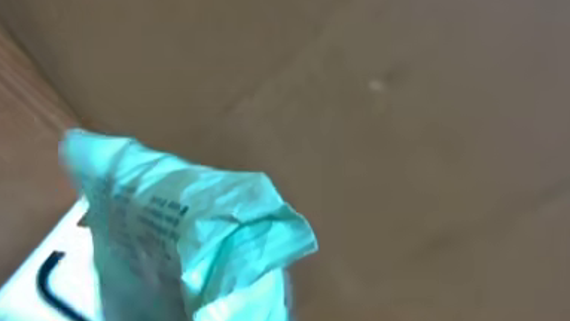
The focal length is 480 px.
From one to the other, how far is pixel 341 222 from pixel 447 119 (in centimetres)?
10.1

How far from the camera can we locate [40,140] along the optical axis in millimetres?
359

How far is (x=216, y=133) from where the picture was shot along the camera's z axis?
360mm

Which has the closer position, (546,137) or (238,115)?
(546,137)

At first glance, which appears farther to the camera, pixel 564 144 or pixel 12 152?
pixel 12 152

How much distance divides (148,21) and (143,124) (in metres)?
0.083

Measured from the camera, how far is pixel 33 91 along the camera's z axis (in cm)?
37.7

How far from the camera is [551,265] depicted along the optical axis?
27.6cm

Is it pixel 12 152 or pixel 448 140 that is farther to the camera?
pixel 12 152

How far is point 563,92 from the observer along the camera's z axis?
0.800 ft

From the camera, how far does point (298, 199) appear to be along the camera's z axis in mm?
344

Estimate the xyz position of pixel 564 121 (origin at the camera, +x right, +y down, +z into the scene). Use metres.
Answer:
(0.136, -0.019, 0.248)

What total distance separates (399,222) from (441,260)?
0.035m

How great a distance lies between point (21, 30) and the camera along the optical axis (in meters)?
0.401

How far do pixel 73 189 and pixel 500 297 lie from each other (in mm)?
304

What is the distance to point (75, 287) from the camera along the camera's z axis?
25.3cm

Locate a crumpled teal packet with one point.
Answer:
[182, 248]

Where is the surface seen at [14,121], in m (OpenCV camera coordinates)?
(-0.207, -0.030, 0.353)
